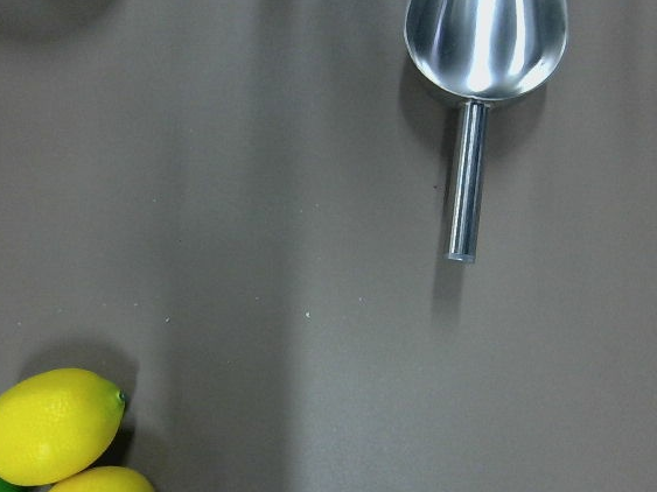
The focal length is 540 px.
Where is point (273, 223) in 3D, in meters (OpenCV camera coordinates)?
(-0.037, -0.015, 0.365)

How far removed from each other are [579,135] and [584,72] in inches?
1.62

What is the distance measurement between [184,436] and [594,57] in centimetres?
37.2

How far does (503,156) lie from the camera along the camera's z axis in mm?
356

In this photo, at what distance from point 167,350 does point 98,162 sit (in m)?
0.138

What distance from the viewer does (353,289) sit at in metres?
0.362

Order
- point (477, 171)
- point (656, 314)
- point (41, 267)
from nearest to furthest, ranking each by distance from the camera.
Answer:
point (477, 171) → point (656, 314) → point (41, 267)

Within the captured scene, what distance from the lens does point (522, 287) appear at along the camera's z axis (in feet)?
1.167

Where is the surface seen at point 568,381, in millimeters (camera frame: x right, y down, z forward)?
(157, 89, 354)

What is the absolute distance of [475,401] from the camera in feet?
1.172

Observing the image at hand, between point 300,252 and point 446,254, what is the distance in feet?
0.337

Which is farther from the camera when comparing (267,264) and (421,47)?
(267,264)

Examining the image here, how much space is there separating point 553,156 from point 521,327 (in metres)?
0.114

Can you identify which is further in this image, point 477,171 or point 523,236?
point 523,236

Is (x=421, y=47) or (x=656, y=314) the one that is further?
(x=656, y=314)

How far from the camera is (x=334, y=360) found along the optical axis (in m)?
0.363

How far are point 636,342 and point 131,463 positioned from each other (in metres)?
0.348

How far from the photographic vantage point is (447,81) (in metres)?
0.326

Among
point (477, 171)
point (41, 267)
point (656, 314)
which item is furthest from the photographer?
point (41, 267)

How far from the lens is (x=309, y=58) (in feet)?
1.195

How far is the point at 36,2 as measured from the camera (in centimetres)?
37.5

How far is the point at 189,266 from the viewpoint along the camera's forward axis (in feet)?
1.209

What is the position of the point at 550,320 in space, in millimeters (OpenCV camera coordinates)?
(145, 49, 355)
